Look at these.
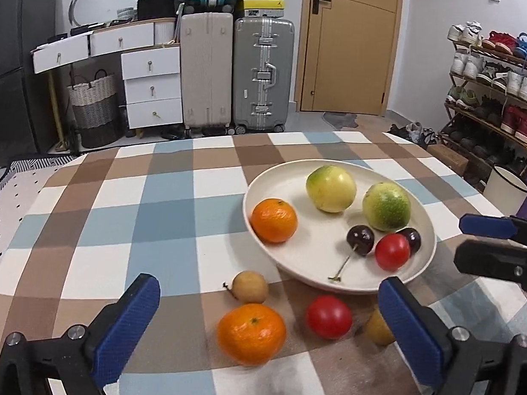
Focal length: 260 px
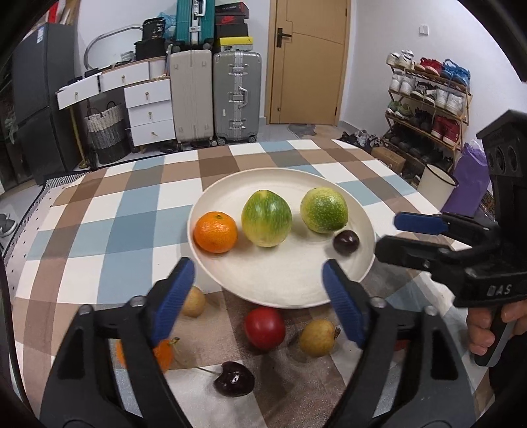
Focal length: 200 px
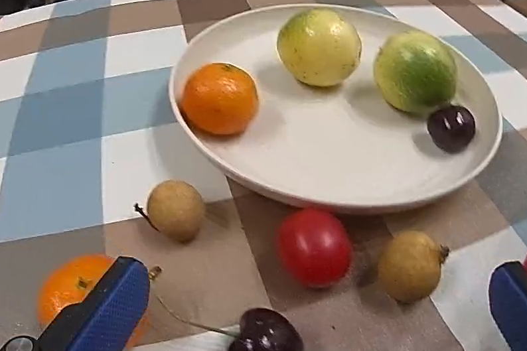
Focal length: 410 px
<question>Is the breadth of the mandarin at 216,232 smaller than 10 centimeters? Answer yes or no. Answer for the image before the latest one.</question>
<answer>yes</answer>
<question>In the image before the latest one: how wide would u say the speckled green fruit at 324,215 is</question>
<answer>5.7 centimeters</answer>
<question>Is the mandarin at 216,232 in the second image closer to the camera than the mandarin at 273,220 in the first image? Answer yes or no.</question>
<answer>yes</answer>
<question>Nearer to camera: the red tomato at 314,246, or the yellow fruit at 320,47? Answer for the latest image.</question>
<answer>the red tomato</answer>
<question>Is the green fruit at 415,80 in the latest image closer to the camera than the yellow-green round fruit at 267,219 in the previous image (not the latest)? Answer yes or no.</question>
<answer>no</answer>
